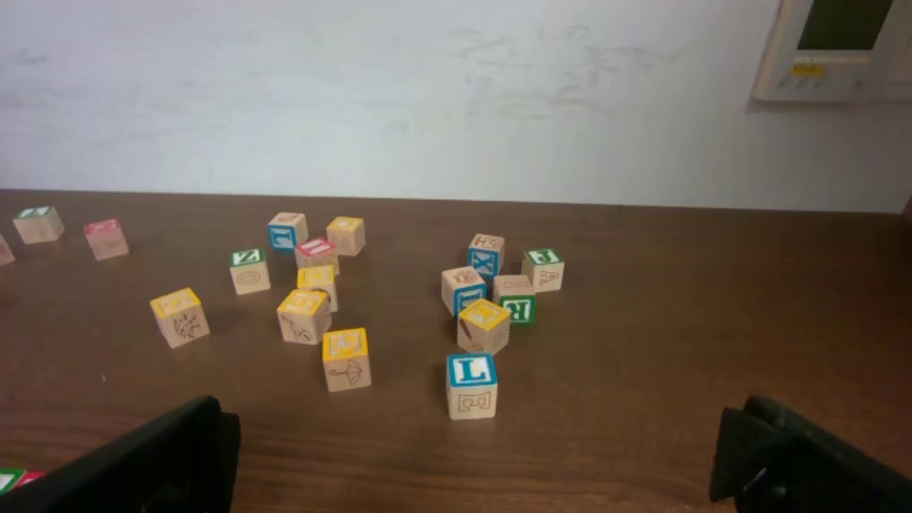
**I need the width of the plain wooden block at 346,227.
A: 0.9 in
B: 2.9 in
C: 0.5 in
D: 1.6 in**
D

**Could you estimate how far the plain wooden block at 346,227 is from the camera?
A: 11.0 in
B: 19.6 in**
B

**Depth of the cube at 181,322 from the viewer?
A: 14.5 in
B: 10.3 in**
A

